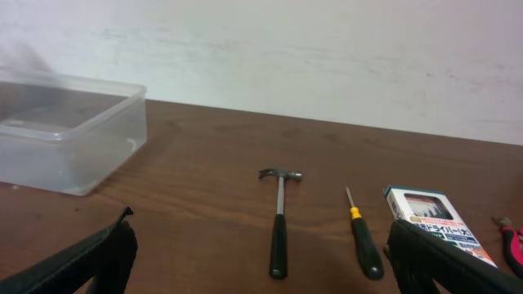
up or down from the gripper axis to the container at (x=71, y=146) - down
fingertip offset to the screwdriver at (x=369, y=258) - right 12cm, down 15cm, forward 13cm
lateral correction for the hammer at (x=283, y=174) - right
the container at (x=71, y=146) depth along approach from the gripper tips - 20cm
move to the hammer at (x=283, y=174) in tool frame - right 4cm, down 14cm, forward 28cm
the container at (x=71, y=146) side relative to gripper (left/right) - left
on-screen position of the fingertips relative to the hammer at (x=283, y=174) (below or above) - below
